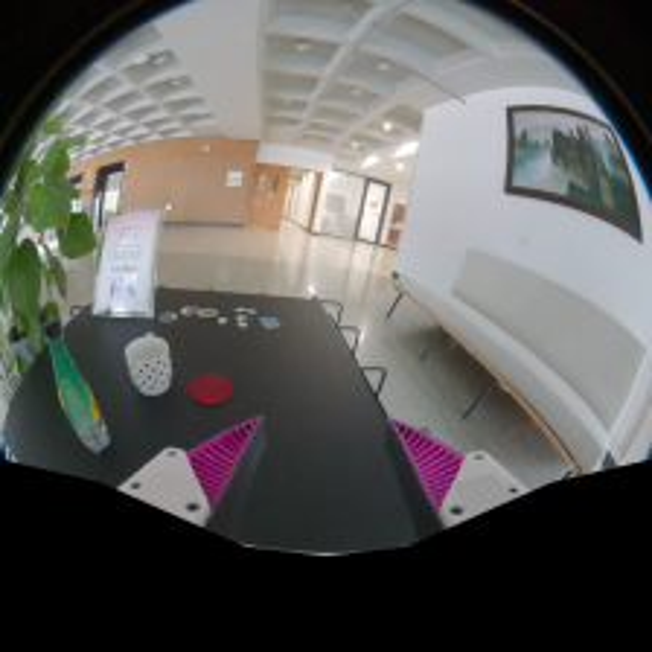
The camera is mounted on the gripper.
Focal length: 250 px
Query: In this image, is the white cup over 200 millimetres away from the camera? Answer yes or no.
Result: Yes.
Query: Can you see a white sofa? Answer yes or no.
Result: Yes.
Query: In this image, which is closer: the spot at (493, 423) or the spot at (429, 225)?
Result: spot at (493, 423)
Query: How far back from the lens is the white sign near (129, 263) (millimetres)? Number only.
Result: 568
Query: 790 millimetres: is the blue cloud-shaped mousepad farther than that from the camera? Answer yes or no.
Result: Can't see any blue cloud-shaped mousepad.
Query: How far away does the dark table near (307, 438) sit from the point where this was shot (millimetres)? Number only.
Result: 392
